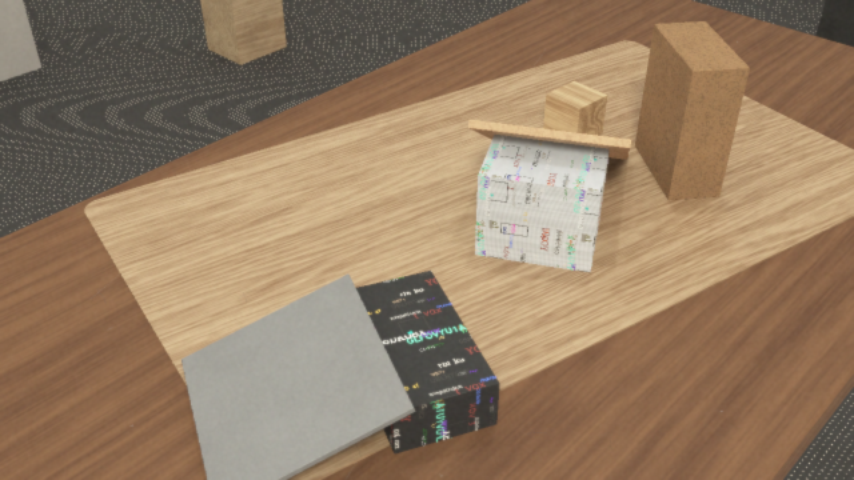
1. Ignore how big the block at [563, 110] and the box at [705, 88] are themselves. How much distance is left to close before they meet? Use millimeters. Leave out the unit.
34
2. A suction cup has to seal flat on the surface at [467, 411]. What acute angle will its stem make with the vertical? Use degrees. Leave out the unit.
90
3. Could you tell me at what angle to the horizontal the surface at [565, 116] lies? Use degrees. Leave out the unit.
90
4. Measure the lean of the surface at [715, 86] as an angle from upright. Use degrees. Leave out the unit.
0
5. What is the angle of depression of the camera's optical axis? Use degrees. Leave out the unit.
36
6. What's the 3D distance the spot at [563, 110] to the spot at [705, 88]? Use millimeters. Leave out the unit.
145
